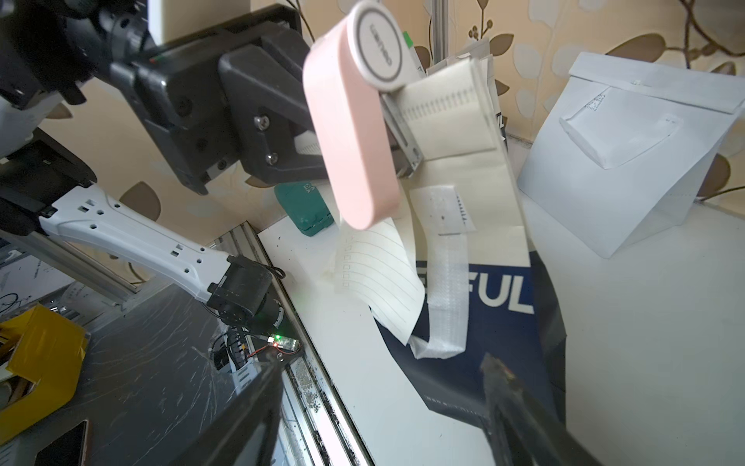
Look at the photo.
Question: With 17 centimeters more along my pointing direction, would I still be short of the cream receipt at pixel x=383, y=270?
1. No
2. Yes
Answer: 1.

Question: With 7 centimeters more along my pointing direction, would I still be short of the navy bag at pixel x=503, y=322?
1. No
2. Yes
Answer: 1.

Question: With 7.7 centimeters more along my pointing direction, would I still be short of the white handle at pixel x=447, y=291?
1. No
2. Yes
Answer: 1.

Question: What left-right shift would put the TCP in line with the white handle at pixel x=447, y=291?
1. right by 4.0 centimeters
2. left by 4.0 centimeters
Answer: 1.

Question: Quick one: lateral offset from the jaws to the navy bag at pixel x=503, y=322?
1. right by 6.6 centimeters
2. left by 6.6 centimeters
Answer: 1.

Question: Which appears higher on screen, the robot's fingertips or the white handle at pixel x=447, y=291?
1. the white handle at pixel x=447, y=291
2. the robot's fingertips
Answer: 1.

